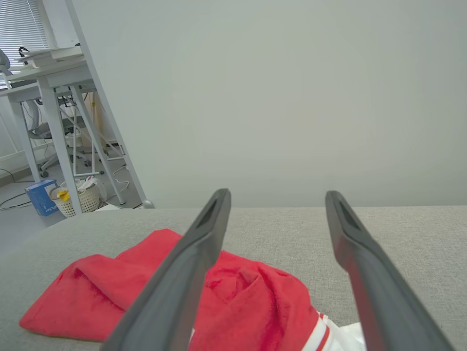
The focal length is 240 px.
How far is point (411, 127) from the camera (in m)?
0.492
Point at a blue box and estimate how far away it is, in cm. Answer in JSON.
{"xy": [43, 195], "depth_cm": 135.8}
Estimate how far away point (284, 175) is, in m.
0.627
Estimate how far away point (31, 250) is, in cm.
42.6
